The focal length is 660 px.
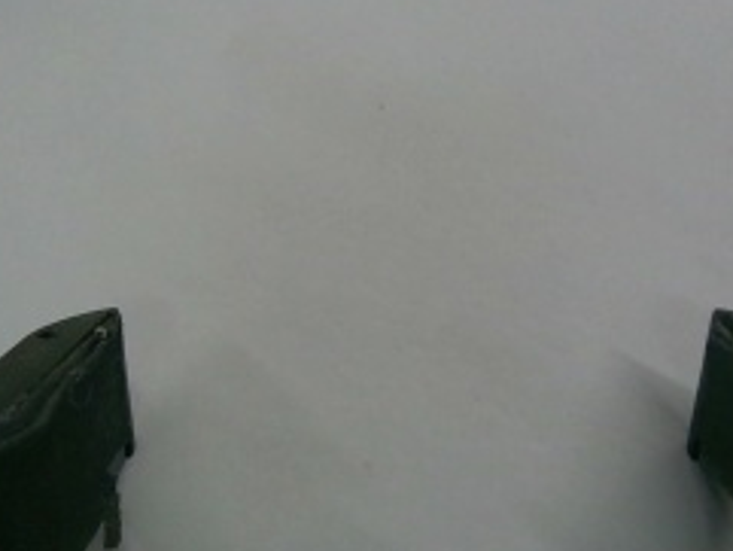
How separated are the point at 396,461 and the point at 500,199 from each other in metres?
0.05

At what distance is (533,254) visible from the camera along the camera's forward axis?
0.399 feet

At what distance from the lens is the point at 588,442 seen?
0.11 metres

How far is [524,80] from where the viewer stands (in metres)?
0.14

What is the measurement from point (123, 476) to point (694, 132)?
0.13 metres

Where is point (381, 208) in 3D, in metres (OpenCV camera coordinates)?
(0.003, -0.012, 0.125)

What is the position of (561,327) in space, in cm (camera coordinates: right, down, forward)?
(3.4, 0.9, 11.5)

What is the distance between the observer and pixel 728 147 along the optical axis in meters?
0.14

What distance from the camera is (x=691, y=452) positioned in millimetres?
103

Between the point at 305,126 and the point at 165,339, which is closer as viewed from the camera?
the point at 165,339

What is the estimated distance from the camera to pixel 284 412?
0.11m

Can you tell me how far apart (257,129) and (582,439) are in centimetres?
8.4

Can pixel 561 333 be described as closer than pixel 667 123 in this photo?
Yes

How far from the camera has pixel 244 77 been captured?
0.14 metres

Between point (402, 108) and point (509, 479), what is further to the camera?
point (402, 108)

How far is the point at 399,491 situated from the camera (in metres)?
0.10

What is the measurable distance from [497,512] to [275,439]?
3.6 cm

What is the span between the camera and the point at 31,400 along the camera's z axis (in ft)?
0.22

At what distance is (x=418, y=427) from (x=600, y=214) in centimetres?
5.5

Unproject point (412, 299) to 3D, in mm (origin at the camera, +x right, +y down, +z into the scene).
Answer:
(8, 4, 117)

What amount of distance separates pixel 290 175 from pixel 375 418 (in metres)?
0.05
